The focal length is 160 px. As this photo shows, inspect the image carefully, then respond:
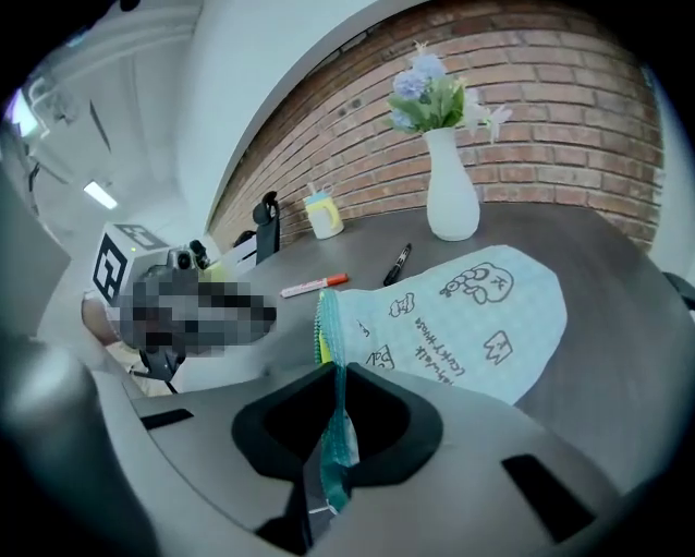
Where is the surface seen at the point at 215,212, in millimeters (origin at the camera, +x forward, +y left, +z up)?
(2008, 2009, 1026)

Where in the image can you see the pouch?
[466,316]

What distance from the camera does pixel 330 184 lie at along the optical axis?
73.2 centimetres

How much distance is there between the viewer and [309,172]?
0.76 metres

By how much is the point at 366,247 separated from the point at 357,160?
1.453 ft

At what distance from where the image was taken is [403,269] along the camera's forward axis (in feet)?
0.89

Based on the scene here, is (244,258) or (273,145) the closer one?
(273,145)

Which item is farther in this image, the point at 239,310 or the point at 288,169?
the point at 288,169

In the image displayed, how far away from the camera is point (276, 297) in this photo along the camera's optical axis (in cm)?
35.4

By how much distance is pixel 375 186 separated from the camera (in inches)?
24.39

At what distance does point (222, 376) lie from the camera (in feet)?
0.64

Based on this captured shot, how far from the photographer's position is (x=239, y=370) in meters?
0.20

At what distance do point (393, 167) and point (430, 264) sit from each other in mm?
474

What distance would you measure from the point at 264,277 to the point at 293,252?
0.553 feet

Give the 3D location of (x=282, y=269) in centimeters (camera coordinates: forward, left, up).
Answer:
(50.5, 20.7, 2.8)

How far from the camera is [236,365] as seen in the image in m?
0.21

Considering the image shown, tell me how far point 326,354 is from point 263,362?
146 millimetres

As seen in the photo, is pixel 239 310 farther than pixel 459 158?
No
